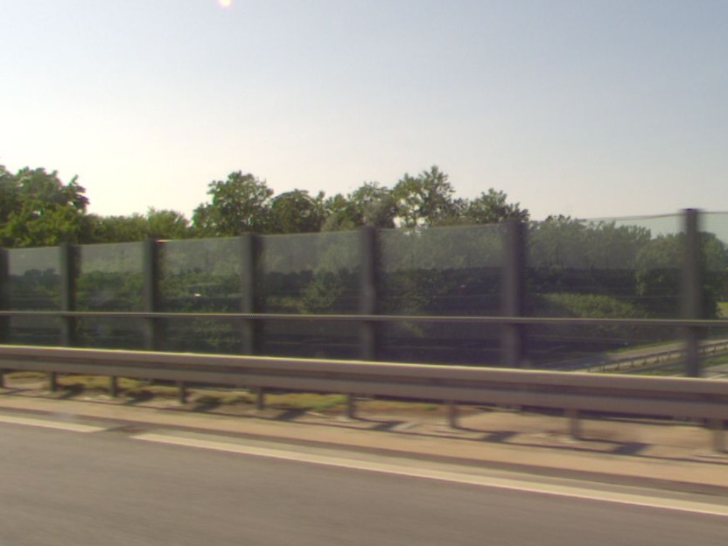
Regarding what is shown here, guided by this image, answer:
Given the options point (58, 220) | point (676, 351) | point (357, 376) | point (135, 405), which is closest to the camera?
point (676, 351)

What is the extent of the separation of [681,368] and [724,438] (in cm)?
141

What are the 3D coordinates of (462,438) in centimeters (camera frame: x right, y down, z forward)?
(95, 151, 808)

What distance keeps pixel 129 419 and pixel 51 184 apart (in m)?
77.0

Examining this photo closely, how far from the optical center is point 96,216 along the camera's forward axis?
75.8 meters

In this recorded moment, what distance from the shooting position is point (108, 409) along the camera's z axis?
1096 cm

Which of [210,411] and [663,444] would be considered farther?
[210,411]

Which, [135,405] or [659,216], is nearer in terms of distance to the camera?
[659,216]

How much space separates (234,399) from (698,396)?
579 centimetres

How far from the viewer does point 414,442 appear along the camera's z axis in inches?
319

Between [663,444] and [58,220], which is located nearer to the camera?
[663,444]

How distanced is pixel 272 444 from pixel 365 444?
42.2 inches

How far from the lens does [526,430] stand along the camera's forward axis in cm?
834

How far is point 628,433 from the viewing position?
7826mm

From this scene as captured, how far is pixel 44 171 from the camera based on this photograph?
8452 cm

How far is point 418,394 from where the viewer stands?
831 centimetres

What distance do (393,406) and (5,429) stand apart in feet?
13.9

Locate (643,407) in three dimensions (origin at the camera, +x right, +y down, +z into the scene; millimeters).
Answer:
(2311, 1071, 6832)

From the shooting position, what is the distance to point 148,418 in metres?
10.2

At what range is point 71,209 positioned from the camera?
7419cm

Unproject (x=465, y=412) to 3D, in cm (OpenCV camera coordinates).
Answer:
(111, 145, 917)

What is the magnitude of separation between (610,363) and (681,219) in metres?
1.61

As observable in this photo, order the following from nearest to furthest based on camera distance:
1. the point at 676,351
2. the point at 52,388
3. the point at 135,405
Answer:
the point at 676,351 < the point at 135,405 < the point at 52,388
